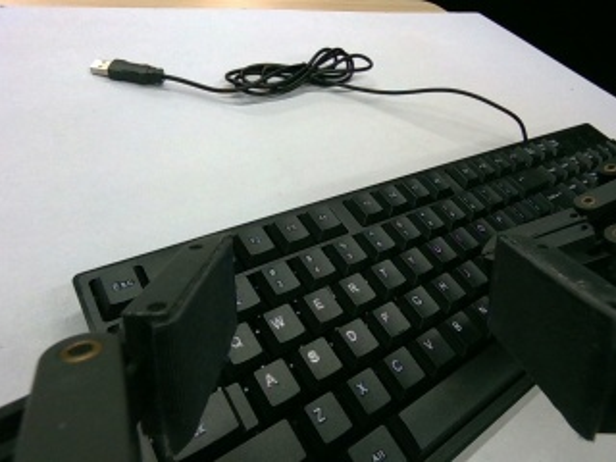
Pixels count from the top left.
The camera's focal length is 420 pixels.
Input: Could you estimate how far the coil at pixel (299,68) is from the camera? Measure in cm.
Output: 32.8
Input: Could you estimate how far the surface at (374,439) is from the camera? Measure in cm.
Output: 14.2
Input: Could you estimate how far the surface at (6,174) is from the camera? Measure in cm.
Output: 21.2
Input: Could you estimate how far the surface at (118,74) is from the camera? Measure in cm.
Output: 28.3
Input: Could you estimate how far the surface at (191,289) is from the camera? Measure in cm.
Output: 7.7
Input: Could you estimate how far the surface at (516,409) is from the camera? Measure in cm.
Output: 18.1
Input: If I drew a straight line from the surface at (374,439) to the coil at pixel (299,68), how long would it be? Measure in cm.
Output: 27.4
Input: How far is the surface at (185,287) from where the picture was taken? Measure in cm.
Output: 7.7
